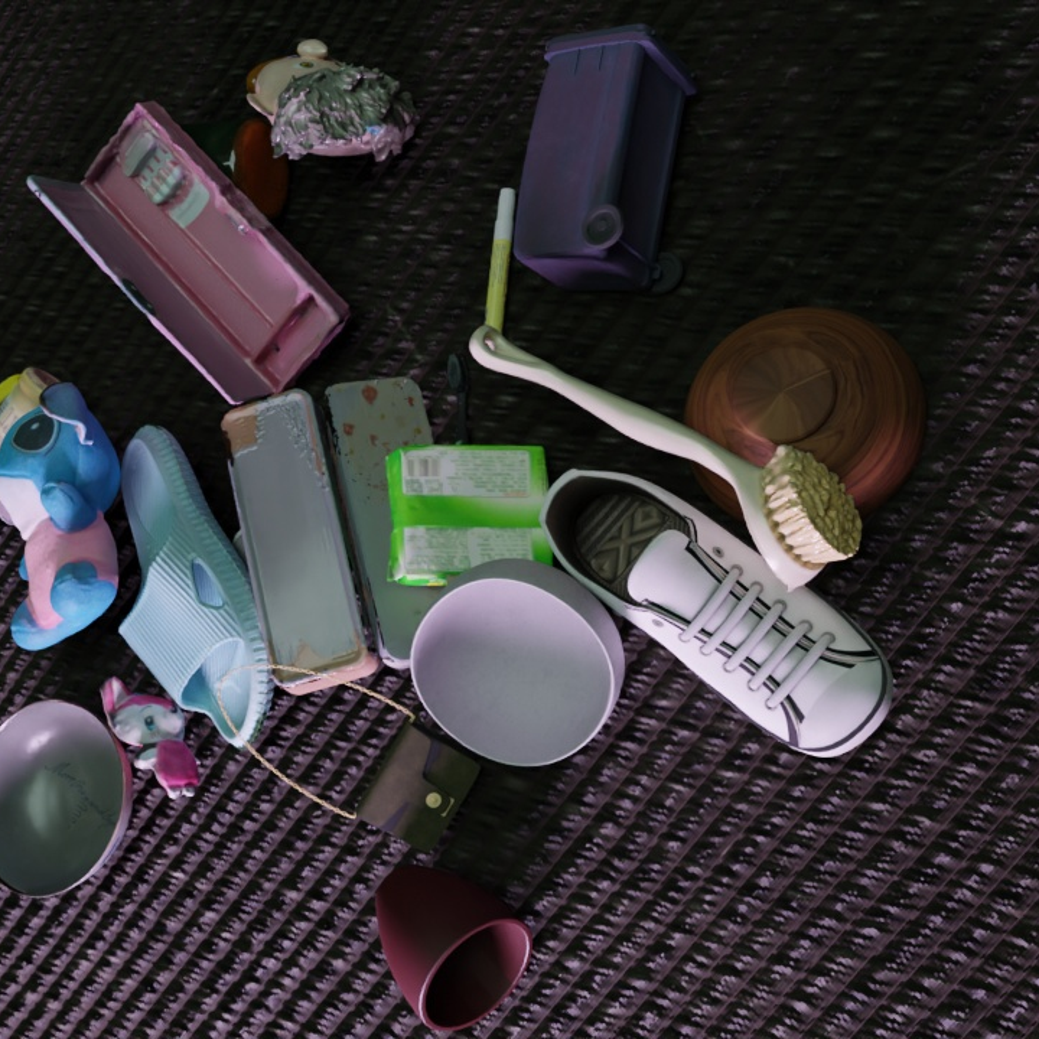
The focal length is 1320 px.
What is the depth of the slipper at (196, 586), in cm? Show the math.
Edges: (155, 426), (237, 746)
True span across the line of sight ≈ 24.8 cm
Span in pixels = sqrt((237 - 155)^2 + (746 - 426)^2) = 330 px
Distance = focal length * true span / span in pixels = 1320 * 24.8 / 330 = 99.2 cm
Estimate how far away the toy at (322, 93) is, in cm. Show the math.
Edges: (247, 100), (412, 101)
True span across the line of sight ≈ 12.7 cm
Span in pixels = sqrt((412 - 247)^2 + (101 - 100)^2) = 165 px
Distance = focal length * true span / span in pixels = 1320 * 12.7 / 165 = 101.6 cm
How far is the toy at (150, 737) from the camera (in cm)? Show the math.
Edges: (115, 677), (191, 795)
True span across the line of sight ≈ 10.5 cm
Span in pixels = sqrt((191 - 115)^2 + (795 - 677)^2) = 140 px
Distance = focal length * true span / span in pixels = 1320 * 10.5 / 140 = 99.0 cm
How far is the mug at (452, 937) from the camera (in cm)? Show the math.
Edges: (444, 870), (444, 1031)
True span across the line of sight ≈ 10.4 cm
Span in pixels = 1031 - 870 = 161 px
Distance = focal length * true span / span in pixels = 1320 * 10.4 / 161 = 85.3 cm
